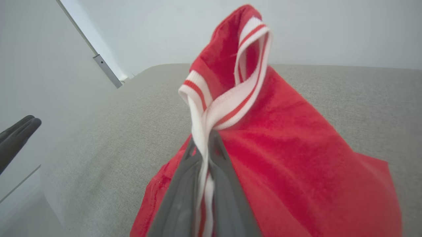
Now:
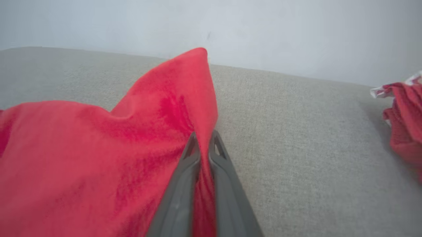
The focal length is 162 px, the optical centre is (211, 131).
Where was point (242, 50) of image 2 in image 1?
[375, 42]
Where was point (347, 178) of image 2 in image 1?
out of view
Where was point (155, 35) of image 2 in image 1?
[273, 42]
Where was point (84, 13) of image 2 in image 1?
[211, 35]
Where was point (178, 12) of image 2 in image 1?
[302, 16]
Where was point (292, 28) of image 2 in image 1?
out of view
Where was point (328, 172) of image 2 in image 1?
out of view
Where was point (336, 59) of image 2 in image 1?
out of view
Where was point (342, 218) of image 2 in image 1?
out of view
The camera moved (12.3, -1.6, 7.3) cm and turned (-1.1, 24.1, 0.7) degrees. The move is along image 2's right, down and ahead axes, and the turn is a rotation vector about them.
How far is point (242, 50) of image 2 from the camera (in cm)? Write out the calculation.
In image 1: (375, 42)
Lens distortion: too large to triangulate
Depth ≈ 41.3 cm
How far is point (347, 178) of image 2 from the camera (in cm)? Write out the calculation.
In image 1: out of view, so can't triangulate
Depth ≈ 14.3 cm
